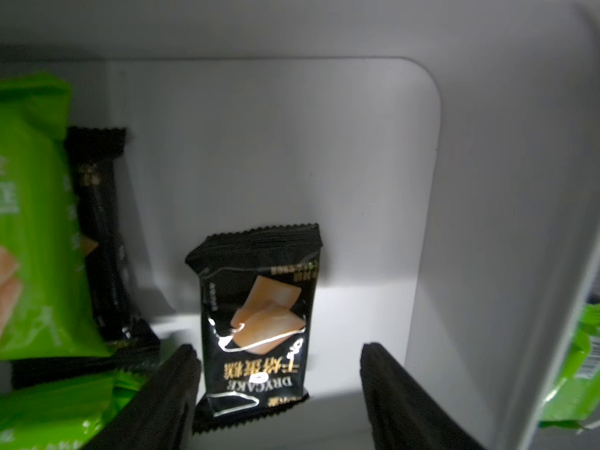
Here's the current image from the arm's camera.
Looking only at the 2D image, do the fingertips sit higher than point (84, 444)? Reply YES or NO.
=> YES.
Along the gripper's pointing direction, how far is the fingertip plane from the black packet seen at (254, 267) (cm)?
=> Roughly 1.4cm ahead of the tips.
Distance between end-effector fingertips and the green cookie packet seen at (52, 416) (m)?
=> It measures 0.073m.
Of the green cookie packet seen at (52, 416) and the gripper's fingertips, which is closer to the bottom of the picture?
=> The green cookie packet seen at (52, 416) is nearer the bottom of the picture than the gripper's fingertips.
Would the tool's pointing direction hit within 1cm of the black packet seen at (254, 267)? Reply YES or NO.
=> NO.
